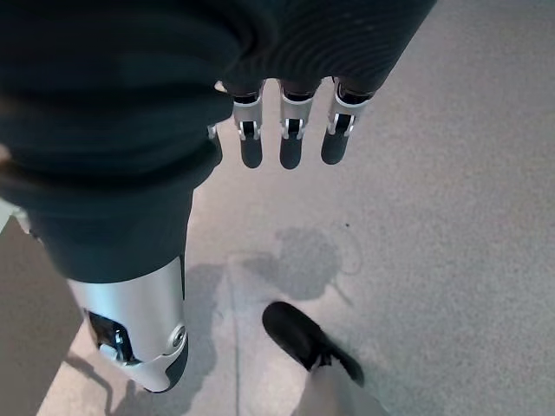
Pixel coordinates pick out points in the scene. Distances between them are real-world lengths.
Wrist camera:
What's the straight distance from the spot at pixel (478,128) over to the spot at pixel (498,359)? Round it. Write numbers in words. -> forty-two centimetres
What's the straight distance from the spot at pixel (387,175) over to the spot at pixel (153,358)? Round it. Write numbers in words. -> fifty-three centimetres
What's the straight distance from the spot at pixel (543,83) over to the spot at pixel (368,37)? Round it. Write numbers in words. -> seventy-three centimetres
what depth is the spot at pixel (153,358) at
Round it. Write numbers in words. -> twelve centimetres
